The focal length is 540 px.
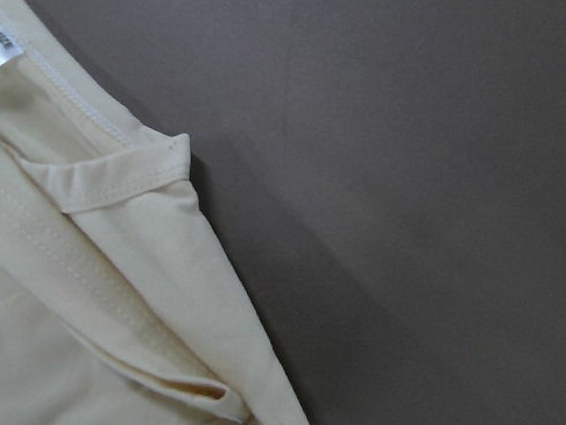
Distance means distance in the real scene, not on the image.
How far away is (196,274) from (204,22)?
0.103 meters

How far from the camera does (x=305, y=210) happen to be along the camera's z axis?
0.672 feet

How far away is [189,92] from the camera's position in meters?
0.217

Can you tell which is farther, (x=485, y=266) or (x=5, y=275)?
(x=5, y=275)

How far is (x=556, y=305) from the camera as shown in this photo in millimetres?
189

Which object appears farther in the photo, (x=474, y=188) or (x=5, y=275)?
(x=5, y=275)

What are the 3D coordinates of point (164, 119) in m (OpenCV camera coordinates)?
(-0.048, -0.038, 0.218)

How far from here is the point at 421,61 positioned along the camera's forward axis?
0.205 meters

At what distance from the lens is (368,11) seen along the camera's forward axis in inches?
8.28

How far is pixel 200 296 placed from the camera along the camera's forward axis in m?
0.196

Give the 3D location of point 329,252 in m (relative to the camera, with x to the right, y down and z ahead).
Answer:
(0.017, 0.015, 0.202)

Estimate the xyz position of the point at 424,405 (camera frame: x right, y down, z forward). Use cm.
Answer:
(5.0, 6.8, 19.2)

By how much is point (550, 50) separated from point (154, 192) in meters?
0.158

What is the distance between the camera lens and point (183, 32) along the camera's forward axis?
0.221 m

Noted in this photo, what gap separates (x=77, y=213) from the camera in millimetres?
207

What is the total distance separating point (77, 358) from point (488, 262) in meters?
0.159

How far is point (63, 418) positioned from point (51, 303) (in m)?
0.045

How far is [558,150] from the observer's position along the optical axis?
0.194 m

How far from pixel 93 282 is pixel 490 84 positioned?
16.6 cm

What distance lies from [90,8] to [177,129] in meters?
0.069

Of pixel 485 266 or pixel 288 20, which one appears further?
pixel 288 20
